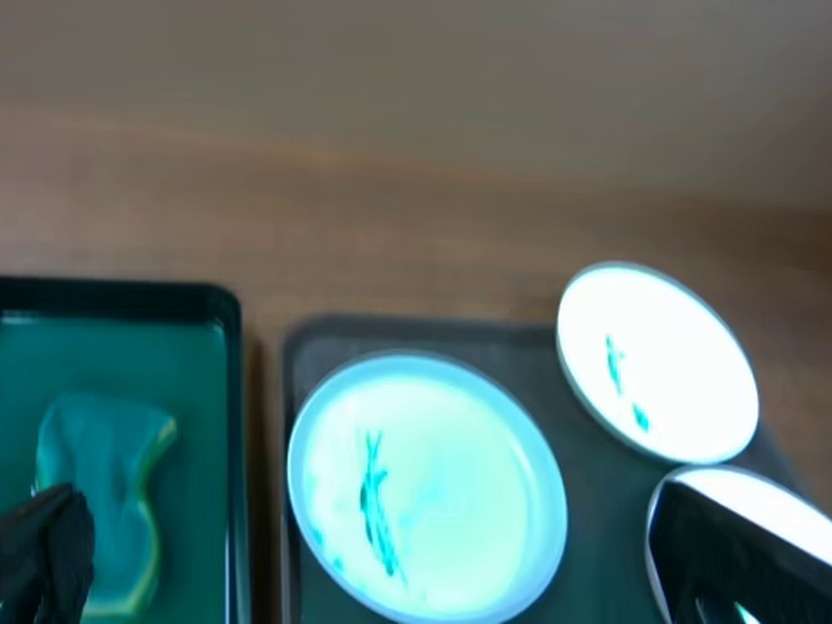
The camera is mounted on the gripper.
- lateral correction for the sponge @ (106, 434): left
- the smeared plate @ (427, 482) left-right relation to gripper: right
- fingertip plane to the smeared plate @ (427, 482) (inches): 8.6
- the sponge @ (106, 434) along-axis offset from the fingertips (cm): 18.6
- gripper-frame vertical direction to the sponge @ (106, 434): down
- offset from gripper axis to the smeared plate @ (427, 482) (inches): 1.5 to the right, 7.7 down
